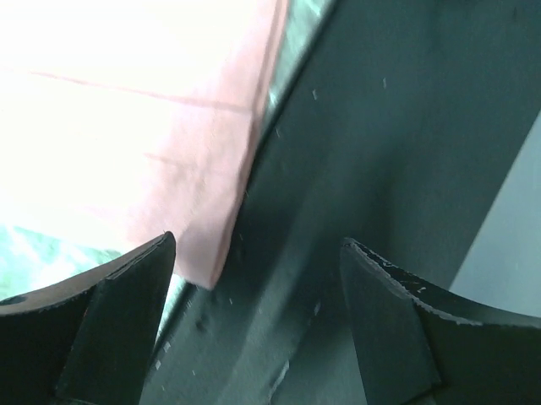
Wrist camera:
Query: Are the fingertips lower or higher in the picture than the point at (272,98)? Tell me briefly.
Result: The fingertips are lower in the picture.
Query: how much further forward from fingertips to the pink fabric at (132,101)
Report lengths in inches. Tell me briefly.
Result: Roughly 3.1 in.
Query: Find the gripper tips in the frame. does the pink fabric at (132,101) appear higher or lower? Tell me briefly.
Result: In the frame, the pink fabric at (132,101) appears higher than the gripper tips.
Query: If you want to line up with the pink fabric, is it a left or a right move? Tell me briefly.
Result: Left for the pink fabric.
